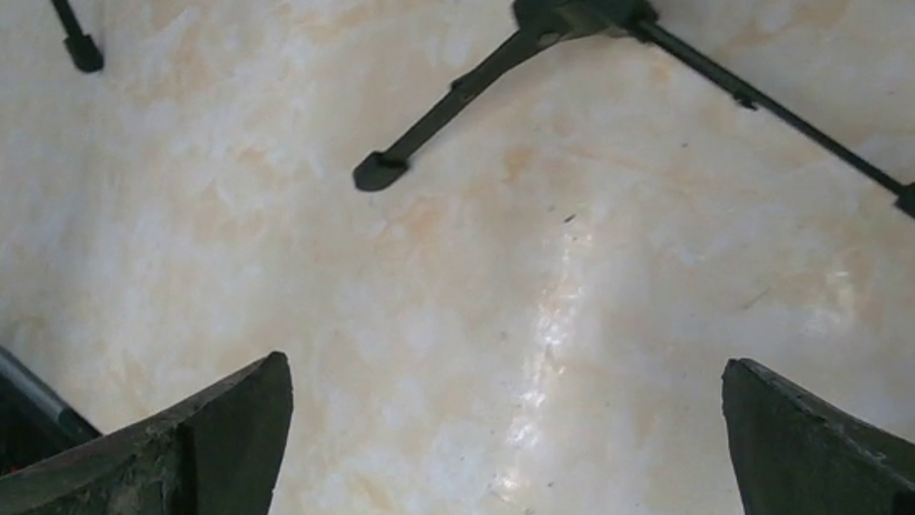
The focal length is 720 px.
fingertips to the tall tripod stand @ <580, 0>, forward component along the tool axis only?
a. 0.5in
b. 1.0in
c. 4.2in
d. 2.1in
c
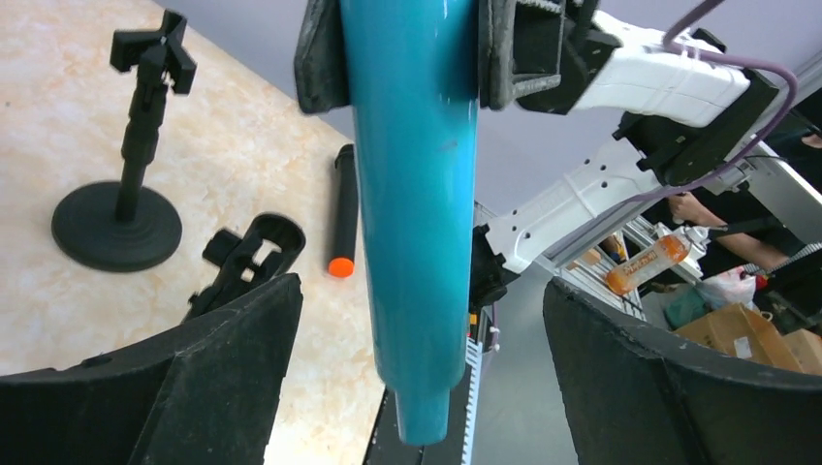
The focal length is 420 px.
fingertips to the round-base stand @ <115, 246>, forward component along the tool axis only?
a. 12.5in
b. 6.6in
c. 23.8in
b
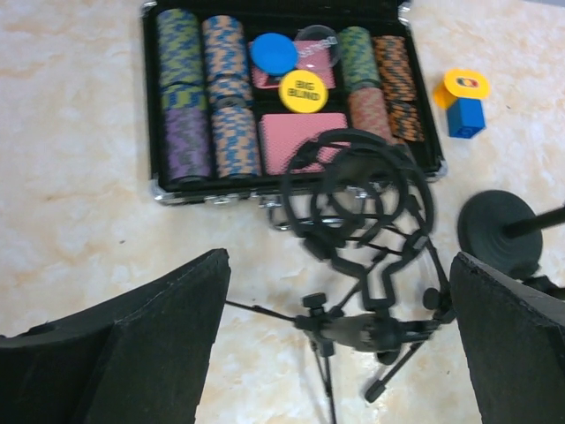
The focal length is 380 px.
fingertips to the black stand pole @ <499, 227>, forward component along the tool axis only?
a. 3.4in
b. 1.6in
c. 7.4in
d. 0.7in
c
